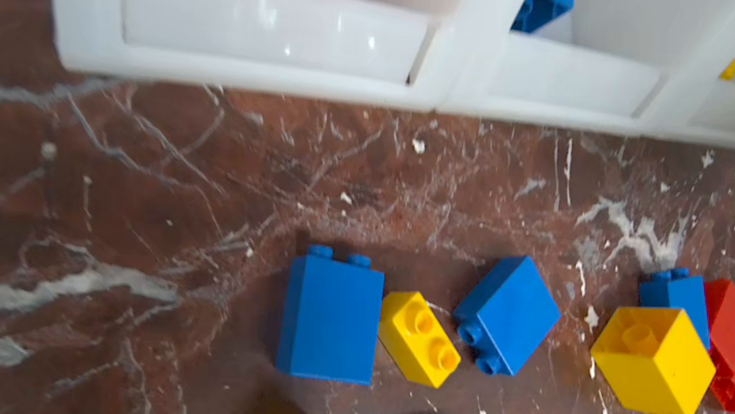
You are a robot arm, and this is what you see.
Which way should I slide the picture under the crop box to centre the blue lego located at (506, 316), right or left? -> left
Splitting the photo down the middle, which half would be safe to throw away if the blue lego located at (506, 316) is needed, right or left? -> left
